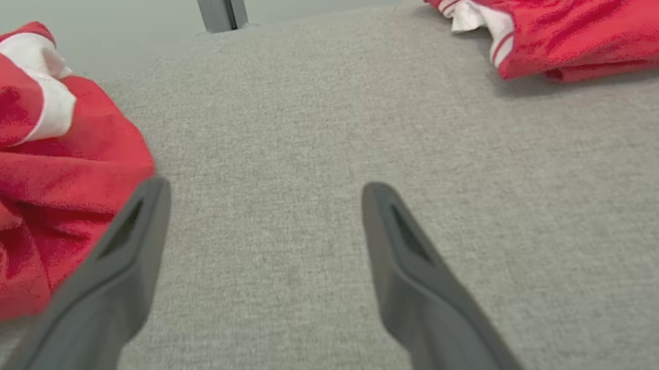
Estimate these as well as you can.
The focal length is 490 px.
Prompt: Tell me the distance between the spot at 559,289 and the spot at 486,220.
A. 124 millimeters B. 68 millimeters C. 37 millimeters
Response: C.

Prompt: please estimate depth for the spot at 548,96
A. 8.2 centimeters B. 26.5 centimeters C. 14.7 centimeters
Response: B.

